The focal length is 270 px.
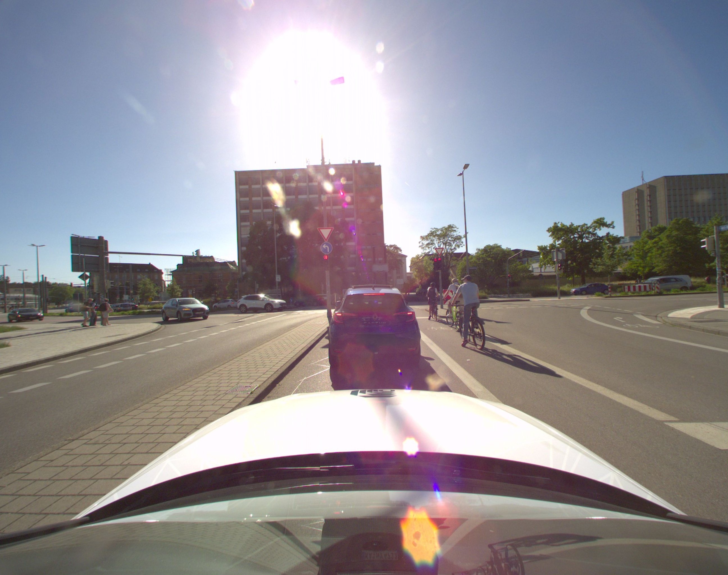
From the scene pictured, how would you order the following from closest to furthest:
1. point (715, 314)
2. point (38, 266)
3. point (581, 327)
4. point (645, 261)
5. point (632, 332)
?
point (632, 332), point (581, 327), point (715, 314), point (645, 261), point (38, 266)

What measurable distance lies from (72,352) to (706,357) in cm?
1567

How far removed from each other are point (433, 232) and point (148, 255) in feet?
185

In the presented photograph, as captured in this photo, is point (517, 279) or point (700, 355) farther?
point (517, 279)

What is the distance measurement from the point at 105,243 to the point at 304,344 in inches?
870

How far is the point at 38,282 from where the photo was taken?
57.6 metres

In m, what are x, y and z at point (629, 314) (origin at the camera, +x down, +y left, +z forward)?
(1.23, -11.32, 11.85)

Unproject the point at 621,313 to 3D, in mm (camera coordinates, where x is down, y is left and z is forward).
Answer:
(1218, -11395, 12276)

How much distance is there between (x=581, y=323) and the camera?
33.7ft

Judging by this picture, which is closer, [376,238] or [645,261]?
[645,261]

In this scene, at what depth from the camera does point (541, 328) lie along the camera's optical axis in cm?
939

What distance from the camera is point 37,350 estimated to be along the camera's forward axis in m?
9.03

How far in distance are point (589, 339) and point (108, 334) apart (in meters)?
18.9

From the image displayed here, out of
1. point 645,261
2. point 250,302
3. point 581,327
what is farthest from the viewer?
point 645,261

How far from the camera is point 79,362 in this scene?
6.91m

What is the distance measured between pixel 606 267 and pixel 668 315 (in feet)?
103

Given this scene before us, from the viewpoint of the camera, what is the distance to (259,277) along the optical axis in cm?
4682

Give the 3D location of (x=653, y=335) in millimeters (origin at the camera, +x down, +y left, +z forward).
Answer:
(1384, -8139, 7783)

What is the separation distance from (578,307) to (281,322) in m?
15.8

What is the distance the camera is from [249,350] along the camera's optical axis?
6.42 meters

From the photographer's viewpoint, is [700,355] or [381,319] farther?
[700,355]

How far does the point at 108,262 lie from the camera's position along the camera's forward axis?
19953 millimetres

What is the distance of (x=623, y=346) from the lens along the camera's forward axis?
6556 millimetres
